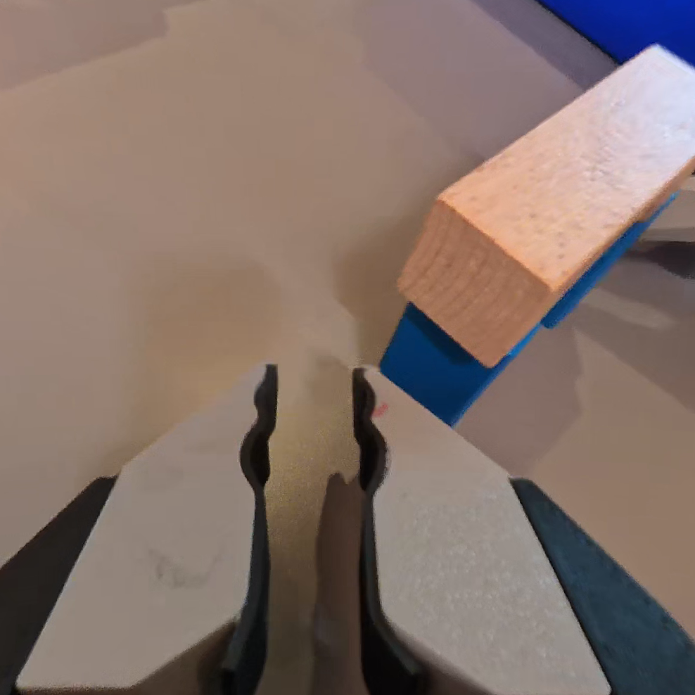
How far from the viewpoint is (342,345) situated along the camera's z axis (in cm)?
20.2

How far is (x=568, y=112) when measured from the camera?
0.140 metres

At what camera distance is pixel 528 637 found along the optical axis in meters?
0.067

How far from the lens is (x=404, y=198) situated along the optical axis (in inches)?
9.75

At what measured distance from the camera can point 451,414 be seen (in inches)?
6.42

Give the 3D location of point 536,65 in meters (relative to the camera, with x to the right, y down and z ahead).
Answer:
(0.095, -0.139, 0.319)

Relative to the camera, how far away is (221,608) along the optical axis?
0.223 feet

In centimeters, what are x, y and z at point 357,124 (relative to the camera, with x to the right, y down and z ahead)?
(0.3, -9.4, 26.7)

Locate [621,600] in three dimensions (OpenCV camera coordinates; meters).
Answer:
(0.036, 0.034, 0.072)

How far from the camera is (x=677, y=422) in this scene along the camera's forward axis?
21.3 cm

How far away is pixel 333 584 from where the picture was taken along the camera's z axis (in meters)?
0.156

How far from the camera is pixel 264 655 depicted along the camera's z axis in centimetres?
7.8
